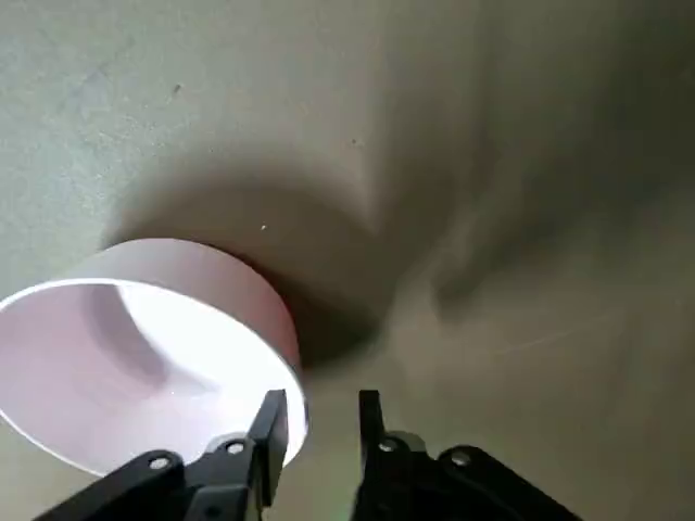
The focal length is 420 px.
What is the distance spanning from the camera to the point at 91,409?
189 mm

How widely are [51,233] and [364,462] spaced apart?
0.506ft

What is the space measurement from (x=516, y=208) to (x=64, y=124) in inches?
6.45

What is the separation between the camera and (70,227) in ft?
0.553

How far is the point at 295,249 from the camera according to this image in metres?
0.170

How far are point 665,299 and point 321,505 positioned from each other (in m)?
0.242

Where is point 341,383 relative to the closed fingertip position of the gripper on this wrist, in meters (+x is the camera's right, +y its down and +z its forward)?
(0.005, 0.007, 0.059)

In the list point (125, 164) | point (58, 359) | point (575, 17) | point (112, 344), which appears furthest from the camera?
point (112, 344)

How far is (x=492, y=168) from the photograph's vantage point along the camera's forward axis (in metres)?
0.148

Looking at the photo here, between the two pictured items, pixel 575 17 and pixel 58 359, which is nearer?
pixel 575 17

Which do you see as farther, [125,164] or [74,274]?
[125,164]

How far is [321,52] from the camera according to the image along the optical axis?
5.08 inches

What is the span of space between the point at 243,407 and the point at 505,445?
149mm

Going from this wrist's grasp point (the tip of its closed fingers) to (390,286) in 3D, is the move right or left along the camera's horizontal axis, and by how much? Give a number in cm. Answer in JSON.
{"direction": "right", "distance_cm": 2.6}

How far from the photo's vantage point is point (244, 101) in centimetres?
13.8

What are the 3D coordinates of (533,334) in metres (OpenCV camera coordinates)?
(0.084, 0.033, 0.191)

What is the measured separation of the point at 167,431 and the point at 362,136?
0.545 feet

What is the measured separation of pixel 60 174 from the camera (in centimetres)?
15.5

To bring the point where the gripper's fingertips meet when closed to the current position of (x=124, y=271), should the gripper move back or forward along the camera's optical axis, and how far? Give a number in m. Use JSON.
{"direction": "back", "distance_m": 0.023}

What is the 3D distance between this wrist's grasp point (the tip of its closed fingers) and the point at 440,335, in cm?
6.6

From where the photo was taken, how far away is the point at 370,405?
0.444 feet

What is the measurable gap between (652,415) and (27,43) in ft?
1.024

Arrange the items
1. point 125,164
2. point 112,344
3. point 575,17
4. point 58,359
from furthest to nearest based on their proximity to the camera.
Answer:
point 112,344
point 58,359
point 125,164
point 575,17

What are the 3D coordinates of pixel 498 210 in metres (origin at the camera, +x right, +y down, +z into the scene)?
(0.056, -0.020, 0.157)

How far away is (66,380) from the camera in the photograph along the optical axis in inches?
7.19

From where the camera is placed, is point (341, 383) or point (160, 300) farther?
point (341, 383)

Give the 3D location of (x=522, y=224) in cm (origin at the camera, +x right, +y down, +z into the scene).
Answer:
(6.6, -1.5, 15.9)
